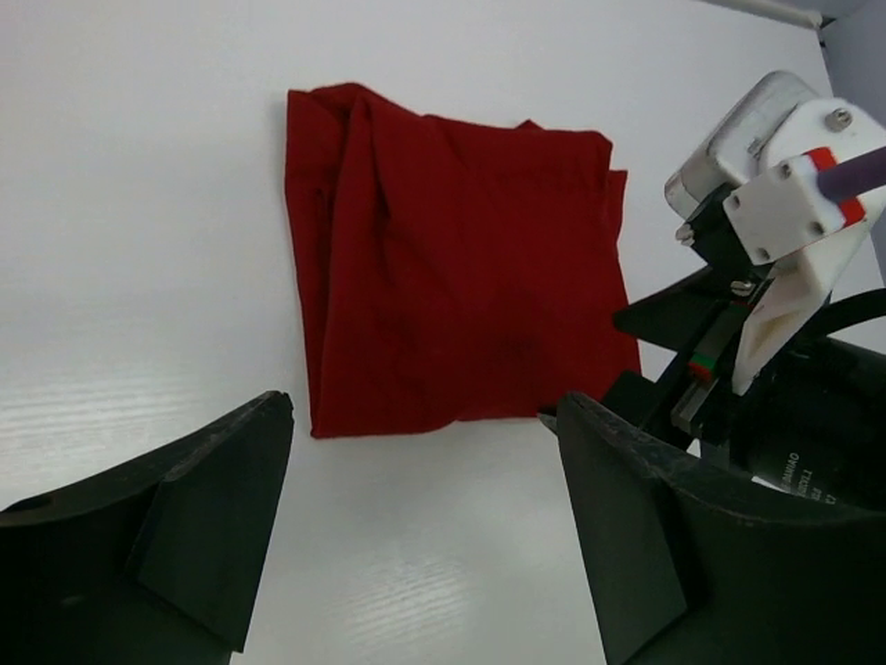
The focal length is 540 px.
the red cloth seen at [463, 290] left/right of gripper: right
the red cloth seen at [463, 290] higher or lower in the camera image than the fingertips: higher
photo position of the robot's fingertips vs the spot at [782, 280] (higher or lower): lower
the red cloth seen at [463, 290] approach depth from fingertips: 5.7 in
